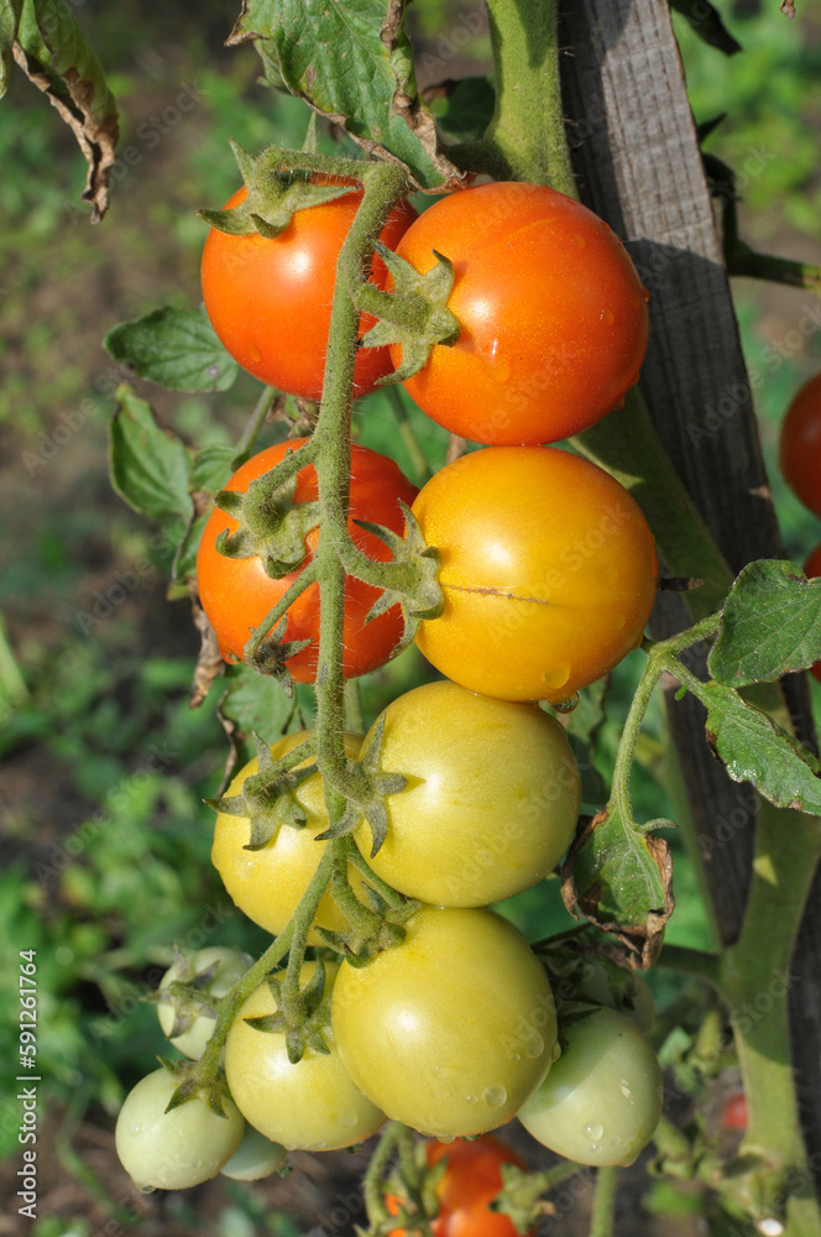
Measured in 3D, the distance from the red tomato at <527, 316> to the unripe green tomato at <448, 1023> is 13.4 centimetres.
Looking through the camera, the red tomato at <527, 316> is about 26.7 centimetres away.
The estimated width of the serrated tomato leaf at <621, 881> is 2.3 centimetres.
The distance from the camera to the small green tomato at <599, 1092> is 29.3 centimetres.
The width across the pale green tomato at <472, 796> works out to 4.3 centimetres.
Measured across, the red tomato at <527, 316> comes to 5.0 centimetres.
